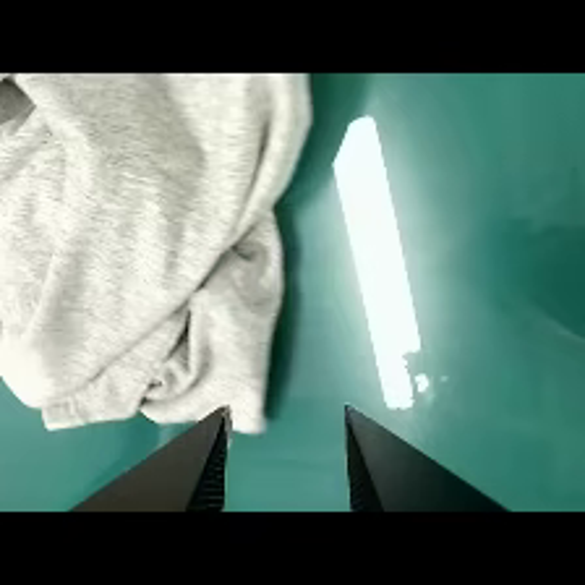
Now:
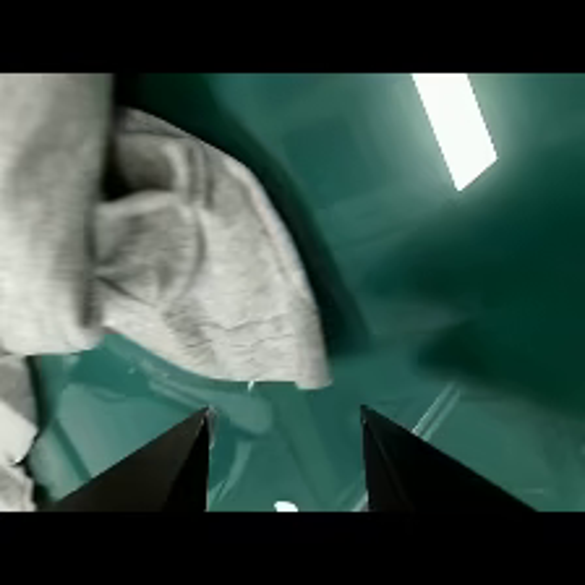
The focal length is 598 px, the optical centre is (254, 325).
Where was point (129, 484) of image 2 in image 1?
on the gripper
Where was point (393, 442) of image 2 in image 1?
on the gripper
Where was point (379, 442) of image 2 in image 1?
on the gripper
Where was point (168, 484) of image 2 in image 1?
on the gripper
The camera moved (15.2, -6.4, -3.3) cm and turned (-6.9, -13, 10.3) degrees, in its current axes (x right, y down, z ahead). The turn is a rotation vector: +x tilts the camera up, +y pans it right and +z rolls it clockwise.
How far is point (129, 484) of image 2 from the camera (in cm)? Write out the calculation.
Match in image 1: it moves with the camera, so can't triangulate
Estimated depth ≈ 13.9 cm
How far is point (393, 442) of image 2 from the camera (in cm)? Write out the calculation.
Match in image 1: it moves with the camera, so can't triangulate
Estimated depth ≈ 16.3 cm
